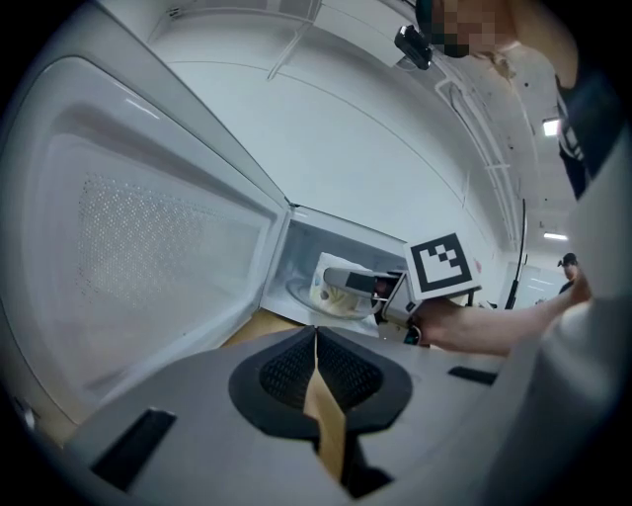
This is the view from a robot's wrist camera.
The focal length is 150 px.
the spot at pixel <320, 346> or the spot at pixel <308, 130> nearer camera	the spot at pixel <320, 346>
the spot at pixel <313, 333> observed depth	98 mm
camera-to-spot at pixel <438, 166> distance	1320 mm
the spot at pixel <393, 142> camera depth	1096 mm
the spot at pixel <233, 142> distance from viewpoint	98 mm
